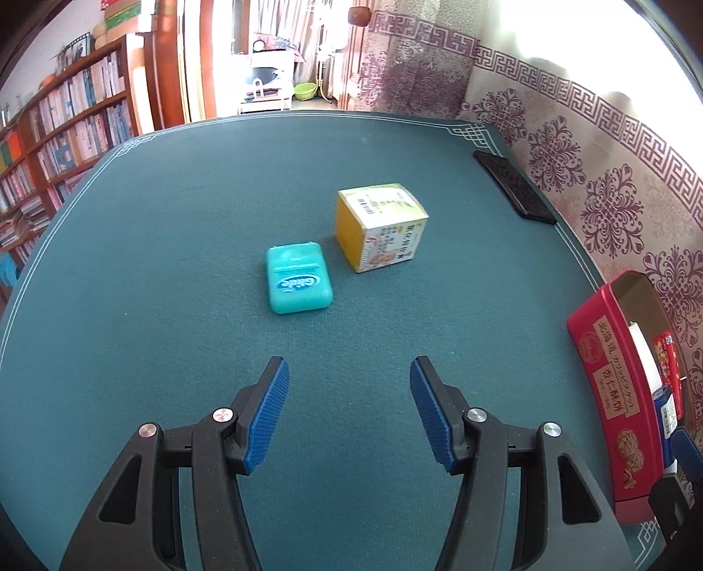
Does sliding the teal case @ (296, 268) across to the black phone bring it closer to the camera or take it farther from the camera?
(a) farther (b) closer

a

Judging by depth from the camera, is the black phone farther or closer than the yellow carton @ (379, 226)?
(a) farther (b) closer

a

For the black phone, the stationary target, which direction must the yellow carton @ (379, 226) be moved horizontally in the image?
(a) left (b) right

b

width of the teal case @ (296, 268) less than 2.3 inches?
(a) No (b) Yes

b

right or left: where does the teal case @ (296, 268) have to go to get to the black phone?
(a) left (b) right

b

